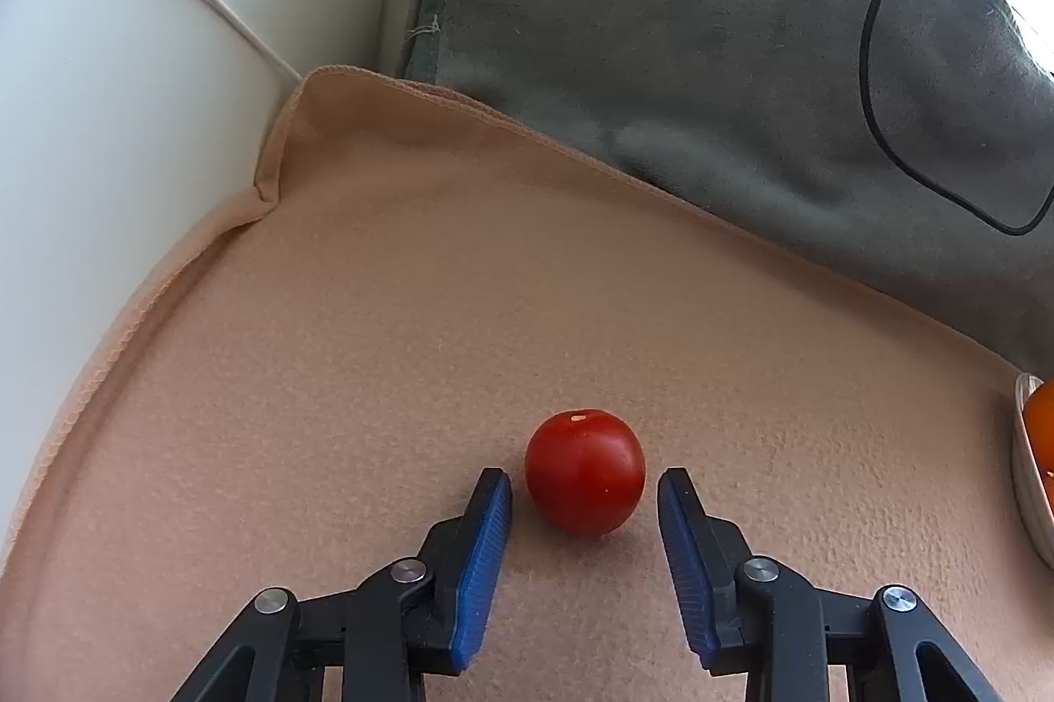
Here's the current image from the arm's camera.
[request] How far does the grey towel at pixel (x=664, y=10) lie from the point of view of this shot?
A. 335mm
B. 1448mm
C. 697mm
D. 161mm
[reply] D. 161mm
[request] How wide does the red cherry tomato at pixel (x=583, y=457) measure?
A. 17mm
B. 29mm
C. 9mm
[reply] B. 29mm
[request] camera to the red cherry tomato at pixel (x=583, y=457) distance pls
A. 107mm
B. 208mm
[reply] A. 107mm
